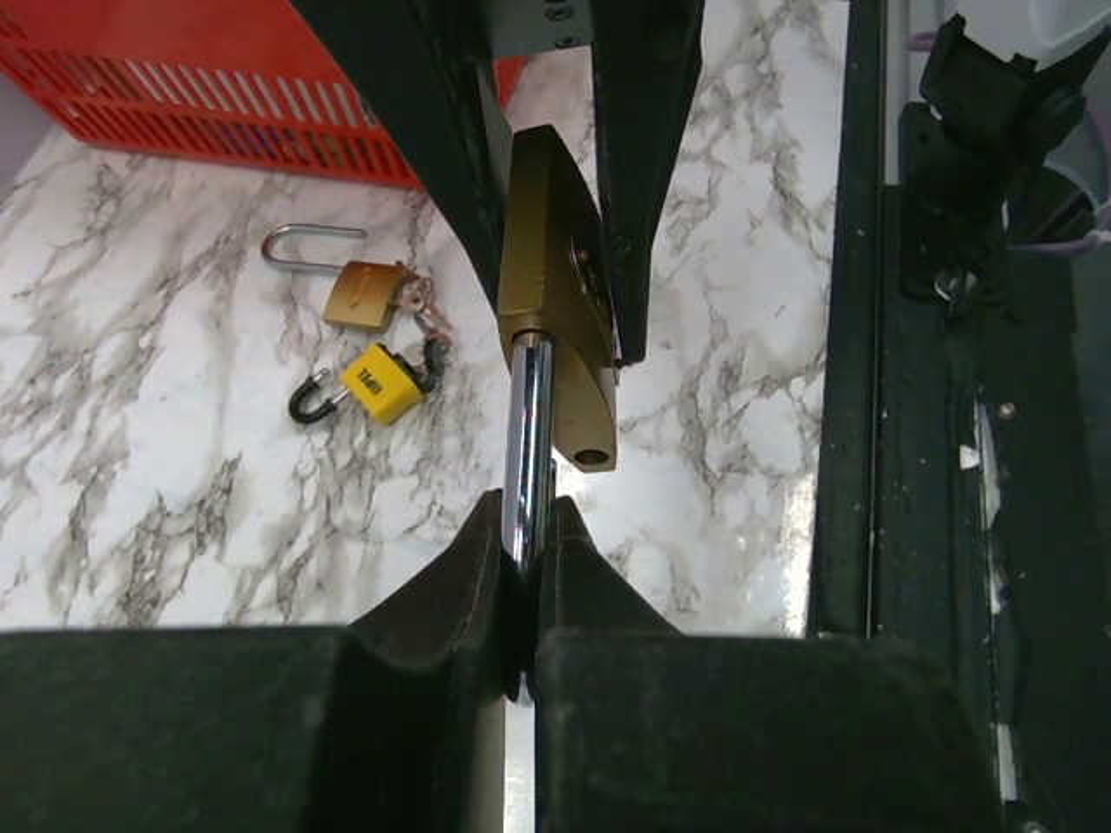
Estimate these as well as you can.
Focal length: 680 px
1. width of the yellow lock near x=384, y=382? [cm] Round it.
5cm
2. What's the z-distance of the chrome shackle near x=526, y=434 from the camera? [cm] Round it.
11cm
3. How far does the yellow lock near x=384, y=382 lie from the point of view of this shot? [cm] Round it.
45cm
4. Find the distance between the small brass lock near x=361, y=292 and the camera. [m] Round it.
0.50m
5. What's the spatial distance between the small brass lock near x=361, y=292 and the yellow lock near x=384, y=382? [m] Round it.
0.09m
